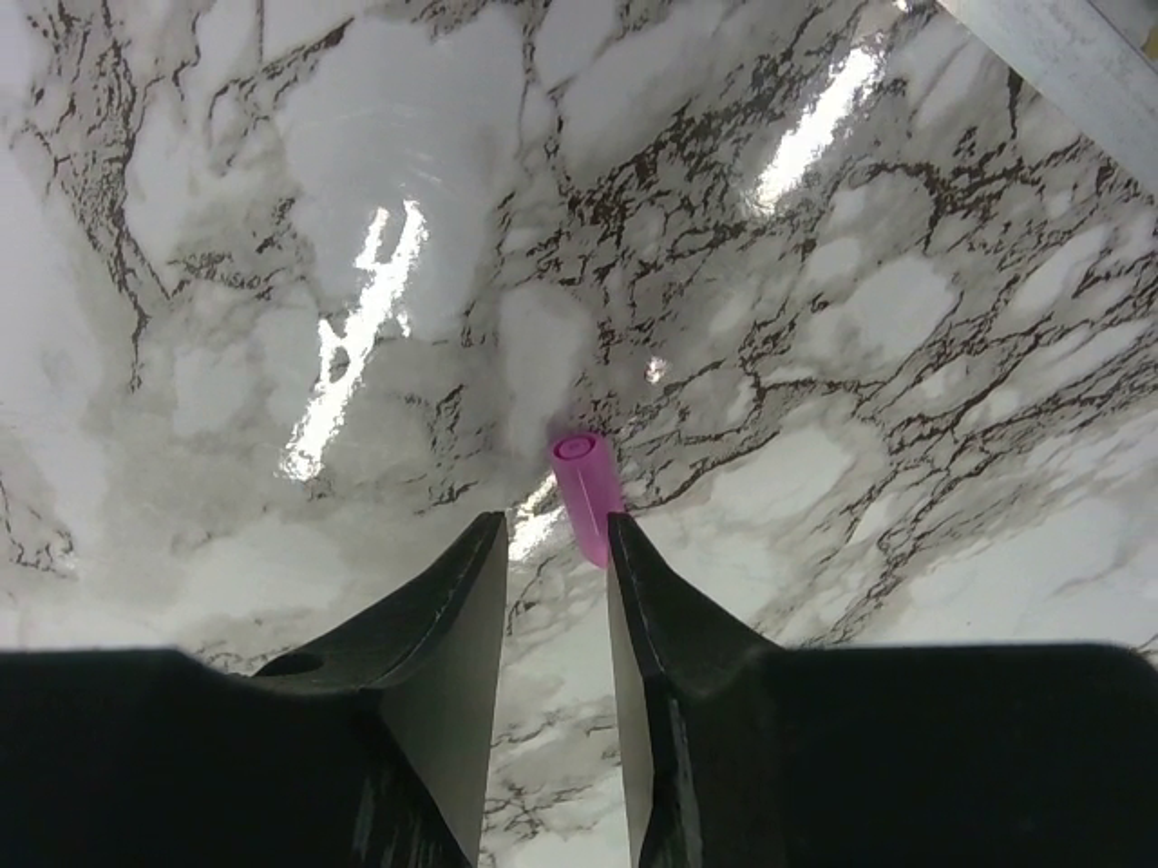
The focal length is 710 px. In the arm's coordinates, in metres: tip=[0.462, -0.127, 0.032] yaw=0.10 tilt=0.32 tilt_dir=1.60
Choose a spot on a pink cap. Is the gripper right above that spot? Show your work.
Pink cap: pixel (581, 485)
Spot straight below the gripper: (555, 498)
Gap right in the image ≈ 0.007 m
Gap up in the image ≈ 0.006 m
Image right, in the arm's axes = (cos(yaw), sin(yaw)) = (cos(0.10), sin(0.10)) = (0.995, 0.100)
Image up, in the arm's axes = (-sin(yaw), cos(yaw)) = (-0.100, 0.995)
Move = gap right × image right + gap up × image up = 0.007 × (0.995, 0.100) + 0.006 × (-0.100, 0.995) = (0.006, 0.007) m
Goal = tip + move = (0.462, -0.127) + (0.006, 0.007) = (0.468, -0.120) m
Distance to move = √(0.006² + 0.007²) = 0.009 m
Lined up (within 0.02 m)? 0.009 < 0.02, so yes
